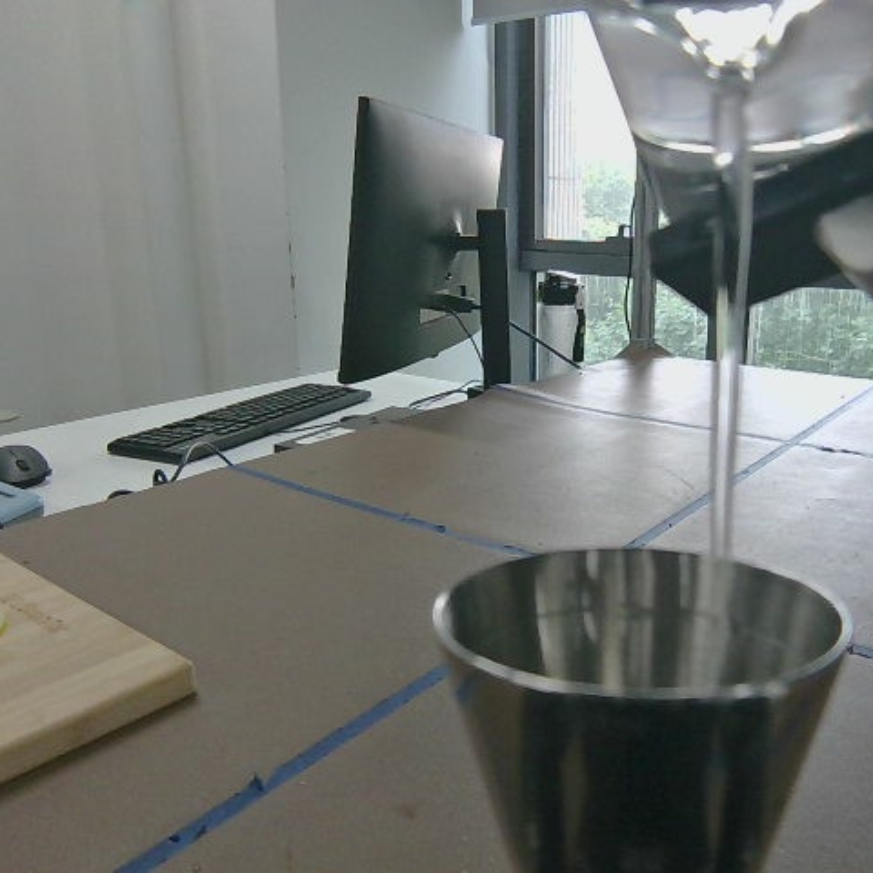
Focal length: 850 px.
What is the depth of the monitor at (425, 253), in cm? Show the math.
Real size ≈ 31.1 cm
Edges: (424, 356), (427, 116)
Size in pixels = sqrt((427 - 424)^2 + (356 - 116)^2) = 240 px
Depth = focal length * real size / size in pixels = 850 * 31.1 / 240 = 110.1 cm
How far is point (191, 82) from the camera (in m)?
2.32
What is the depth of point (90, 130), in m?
2.49
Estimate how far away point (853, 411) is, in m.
1.04
